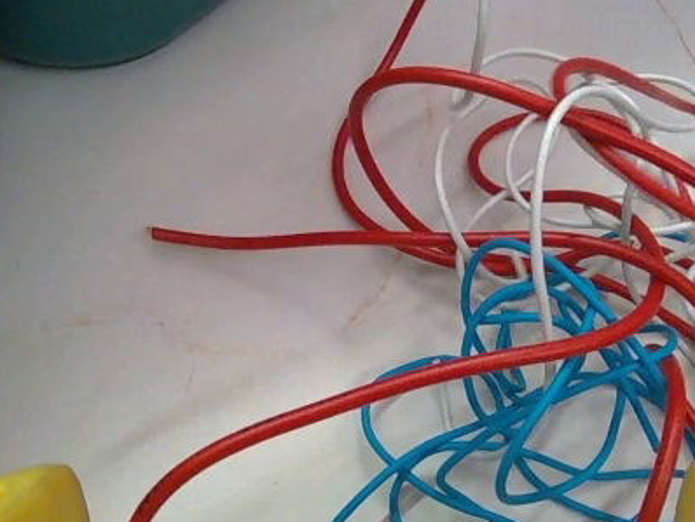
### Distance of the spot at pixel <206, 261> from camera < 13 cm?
nope

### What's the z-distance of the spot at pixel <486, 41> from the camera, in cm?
21.9 cm

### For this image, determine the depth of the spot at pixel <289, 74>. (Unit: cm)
20.5 cm

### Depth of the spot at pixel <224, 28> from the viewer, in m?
0.210 m

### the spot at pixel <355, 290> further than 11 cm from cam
yep

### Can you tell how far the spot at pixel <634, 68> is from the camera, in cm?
23.0 cm

